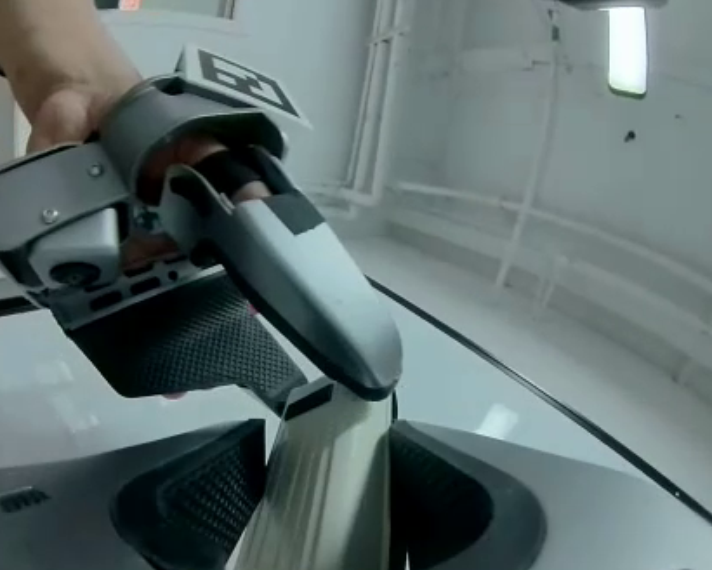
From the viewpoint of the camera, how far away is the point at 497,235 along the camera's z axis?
183.7cm

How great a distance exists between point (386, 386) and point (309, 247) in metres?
0.065

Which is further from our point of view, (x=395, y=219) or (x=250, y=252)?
(x=395, y=219)

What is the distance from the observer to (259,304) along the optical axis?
0.100 meters

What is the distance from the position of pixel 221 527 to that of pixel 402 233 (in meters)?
2.769

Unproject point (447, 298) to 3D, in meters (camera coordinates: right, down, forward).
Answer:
(0.558, 0.078, 1.577)

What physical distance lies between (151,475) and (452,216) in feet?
7.843

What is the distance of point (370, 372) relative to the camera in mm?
101

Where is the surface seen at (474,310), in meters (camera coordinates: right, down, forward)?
(0.696, 0.144, 1.478)

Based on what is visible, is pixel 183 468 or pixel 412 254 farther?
pixel 412 254

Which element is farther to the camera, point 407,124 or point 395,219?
point 395,219

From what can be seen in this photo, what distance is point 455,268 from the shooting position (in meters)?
2.161

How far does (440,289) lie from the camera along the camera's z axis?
5.521 ft

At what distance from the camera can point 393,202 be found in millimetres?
2643

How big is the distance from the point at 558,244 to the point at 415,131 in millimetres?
1554

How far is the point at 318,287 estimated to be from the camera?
100 mm

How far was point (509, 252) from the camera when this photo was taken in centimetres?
142.8

